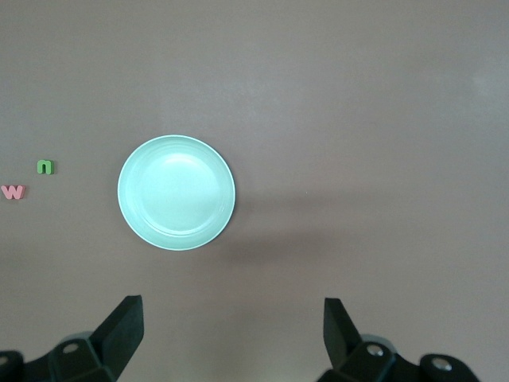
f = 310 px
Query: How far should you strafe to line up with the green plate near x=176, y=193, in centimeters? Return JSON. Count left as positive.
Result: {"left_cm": 12.6}
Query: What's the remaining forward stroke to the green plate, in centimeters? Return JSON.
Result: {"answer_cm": 38.6}
